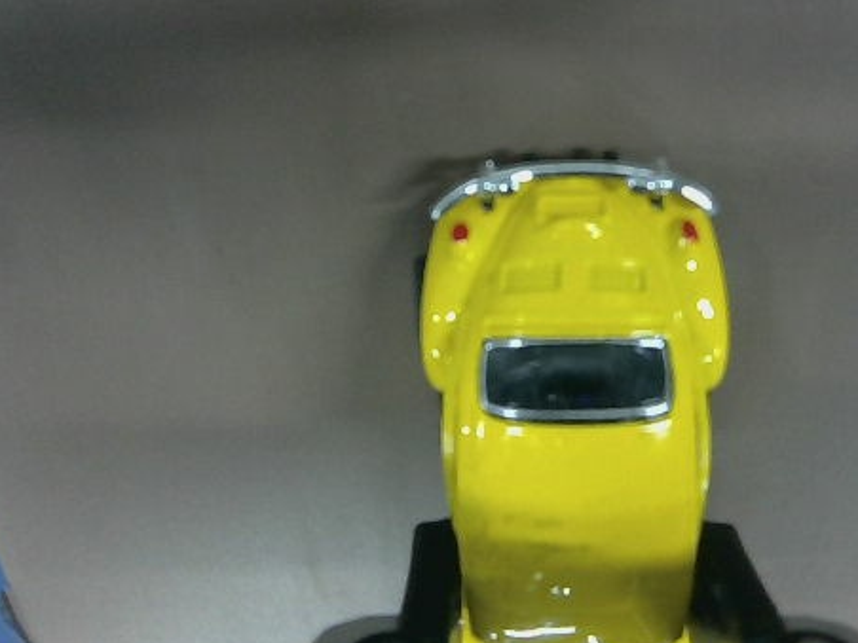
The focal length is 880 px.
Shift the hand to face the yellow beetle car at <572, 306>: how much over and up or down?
0.3 cm left and 5.5 cm up
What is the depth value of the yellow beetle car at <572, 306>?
12.1 cm
